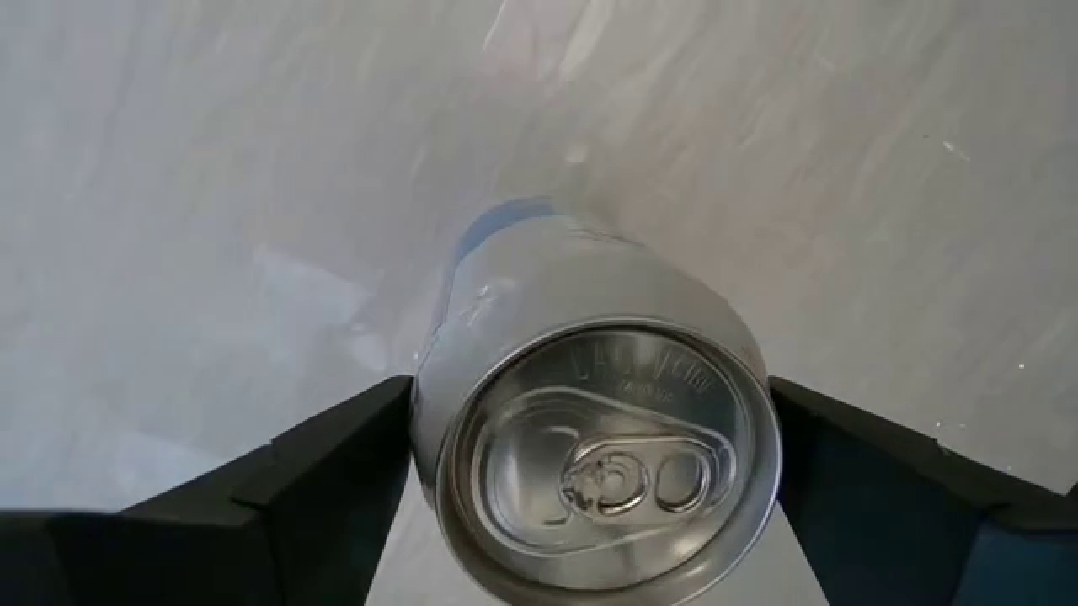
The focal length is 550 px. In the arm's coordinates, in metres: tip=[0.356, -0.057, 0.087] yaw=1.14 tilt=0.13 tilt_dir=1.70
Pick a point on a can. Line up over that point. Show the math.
Can: at (597, 446)
Where the gripper would land: (593, 403)
Gap right in the picture ≈ -0.004 m
Gap up in the picture ≈ 0.002 m
Picture right, in the arm's axes = (cos(yaw), sin(yaw)) = (cos(1.14), sin(1.14)) = (0.418, 0.909)
Picture up, in the arm's axes = (-sin(yaw), cos(yaw)) = (-0.909, 0.418)
Move = gap right * picture right + gap up * picture up = -0.004 * (0.418, 0.909) + 0.002 * (-0.909, 0.418) = (-0.003, -0.003) m
New position = tip + move = (0.356, -0.057) + (-0.003, -0.003) = (0.353, -0.060) m
Distance to move = sqrt((-0.003)^2 + (-0.003)^2) = 0.004 m
Already lined up (within 0.02 m)? 0.004 < 0.02, so yes
